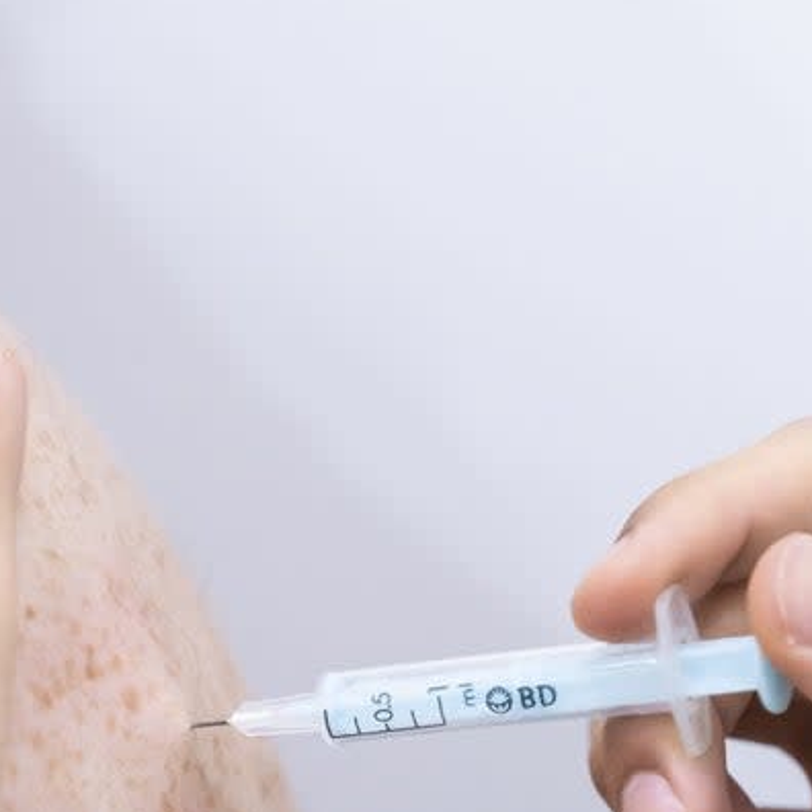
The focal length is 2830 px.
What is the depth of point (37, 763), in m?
0.372
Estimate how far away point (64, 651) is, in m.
0.380
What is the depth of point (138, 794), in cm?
38.4
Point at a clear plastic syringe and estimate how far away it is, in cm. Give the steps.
Location: (534, 687)
Edge pixels: (197, 724), (774, 667)
Span in pixels = sqrt((774 - 197)^2 + (724 - 667)^2) = 580 px
Actual span ≈ 8.2 cm
Distance = focal length * actual span / span in pixels = 2830 * 8.2 / 580 = 40.0 cm
